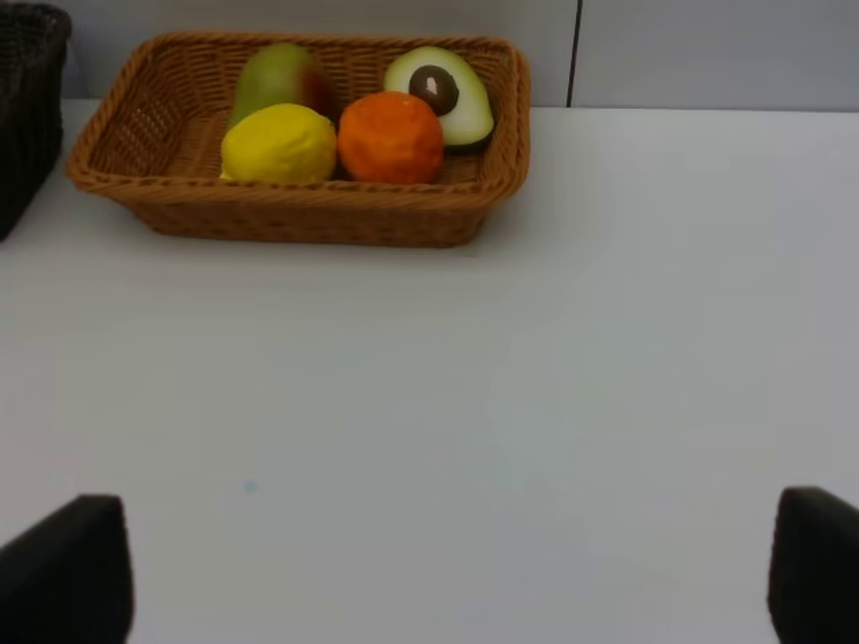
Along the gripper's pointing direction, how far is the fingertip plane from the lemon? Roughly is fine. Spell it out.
four hundred thirty-three millimetres
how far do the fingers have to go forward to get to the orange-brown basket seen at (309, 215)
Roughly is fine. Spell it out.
four hundred seventeen millimetres
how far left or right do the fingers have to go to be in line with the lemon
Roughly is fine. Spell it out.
left: one hundred one millimetres
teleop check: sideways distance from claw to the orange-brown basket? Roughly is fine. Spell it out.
left: eighty-one millimetres
